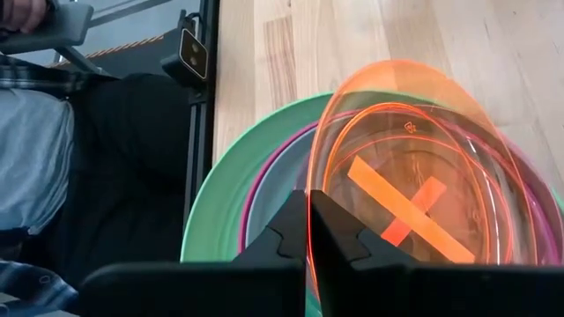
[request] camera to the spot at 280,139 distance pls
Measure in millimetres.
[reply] 232 millimetres
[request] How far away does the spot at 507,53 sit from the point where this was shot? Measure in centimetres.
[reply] 23.1 centimetres
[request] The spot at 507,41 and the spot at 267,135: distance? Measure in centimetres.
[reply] 21.3 centimetres
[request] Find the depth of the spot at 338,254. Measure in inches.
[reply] 2.6 inches
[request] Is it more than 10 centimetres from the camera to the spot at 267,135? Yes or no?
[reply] yes
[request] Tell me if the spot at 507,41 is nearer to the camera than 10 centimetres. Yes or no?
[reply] no
